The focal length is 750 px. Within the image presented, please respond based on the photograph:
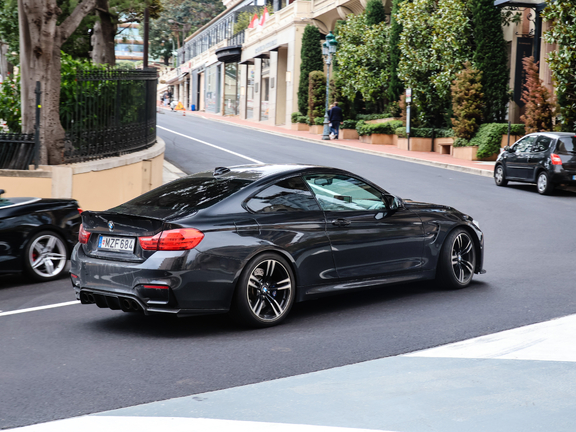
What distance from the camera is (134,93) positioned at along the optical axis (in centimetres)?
1620

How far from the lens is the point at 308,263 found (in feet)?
21.7

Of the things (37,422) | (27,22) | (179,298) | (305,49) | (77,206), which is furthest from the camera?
(305,49)

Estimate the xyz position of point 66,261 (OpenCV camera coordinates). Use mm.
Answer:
(-2698, 554, 9198)

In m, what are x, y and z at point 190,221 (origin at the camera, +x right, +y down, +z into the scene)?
(-0.78, 0.04, 6.06)

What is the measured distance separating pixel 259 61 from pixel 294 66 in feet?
38.4

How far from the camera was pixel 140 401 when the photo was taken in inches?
182

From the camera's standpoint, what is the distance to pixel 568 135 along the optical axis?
18972 mm

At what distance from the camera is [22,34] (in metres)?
13.2

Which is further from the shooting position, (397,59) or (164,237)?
(397,59)

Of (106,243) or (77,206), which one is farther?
(77,206)

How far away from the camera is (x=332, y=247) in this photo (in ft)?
22.2

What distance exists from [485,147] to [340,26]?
54.1 ft

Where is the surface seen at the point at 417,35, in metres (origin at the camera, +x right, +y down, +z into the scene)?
(5.60, -7.80, 32.57)

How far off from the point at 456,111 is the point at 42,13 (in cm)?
1993

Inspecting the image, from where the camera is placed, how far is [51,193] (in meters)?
12.4

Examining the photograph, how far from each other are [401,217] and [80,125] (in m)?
8.27

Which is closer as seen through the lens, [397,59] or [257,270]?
[257,270]

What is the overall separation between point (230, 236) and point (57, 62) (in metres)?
8.39

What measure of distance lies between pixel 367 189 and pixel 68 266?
13.4 feet

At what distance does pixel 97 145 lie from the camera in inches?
552

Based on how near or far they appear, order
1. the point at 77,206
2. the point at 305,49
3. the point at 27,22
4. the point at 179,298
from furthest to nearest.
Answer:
1. the point at 305,49
2. the point at 27,22
3. the point at 77,206
4. the point at 179,298

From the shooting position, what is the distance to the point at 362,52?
38.6 metres
